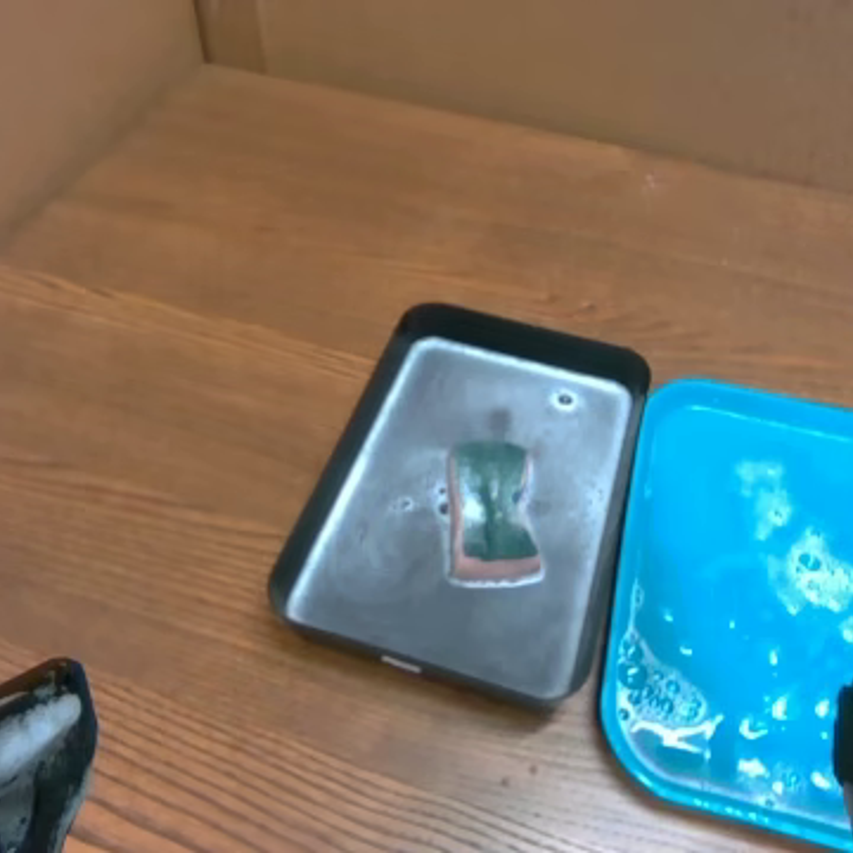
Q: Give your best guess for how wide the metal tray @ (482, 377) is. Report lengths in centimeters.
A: Probably around 19.4 centimeters.
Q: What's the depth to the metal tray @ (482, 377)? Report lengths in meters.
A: It's about 0.577 meters away.
